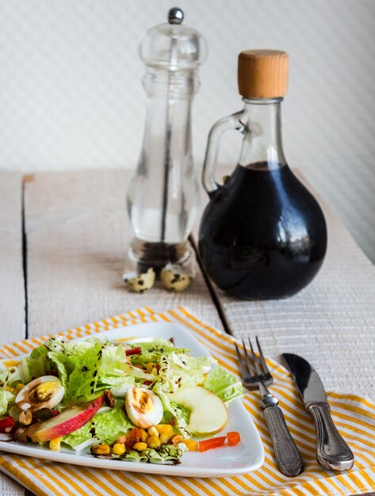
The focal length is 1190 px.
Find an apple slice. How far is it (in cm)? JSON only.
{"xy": [60, 422], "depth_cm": 70.8}
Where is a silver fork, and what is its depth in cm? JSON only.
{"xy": [271, 410], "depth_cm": 78.4}
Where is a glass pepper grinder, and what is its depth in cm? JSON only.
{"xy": [166, 159], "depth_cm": 97.1}
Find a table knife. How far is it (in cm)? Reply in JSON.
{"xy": [319, 415], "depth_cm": 77.1}
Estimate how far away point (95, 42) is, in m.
1.29
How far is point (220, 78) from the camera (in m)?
1.33
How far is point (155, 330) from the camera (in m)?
0.86
